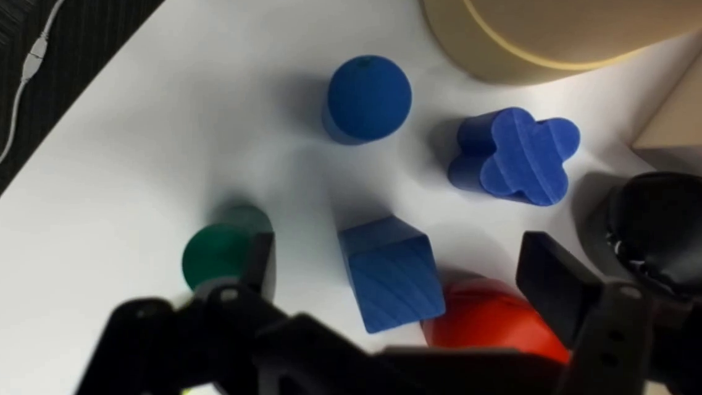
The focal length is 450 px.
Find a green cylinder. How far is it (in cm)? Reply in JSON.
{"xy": [215, 258], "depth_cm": 16.2}
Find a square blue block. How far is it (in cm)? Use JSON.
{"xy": [399, 288], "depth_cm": 16.3}
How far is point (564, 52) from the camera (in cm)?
15.8
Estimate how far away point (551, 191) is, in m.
0.180
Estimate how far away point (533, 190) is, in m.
0.180
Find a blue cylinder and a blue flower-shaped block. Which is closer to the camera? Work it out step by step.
Blue cylinder: at (370, 99), depth ≈ 15.5 cm
Blue flower-shaped block: at (529, 157), depth ≈ 17.9 cm
Comparison: 15.5 < 17.9
Closer to the camera: blue cylinder
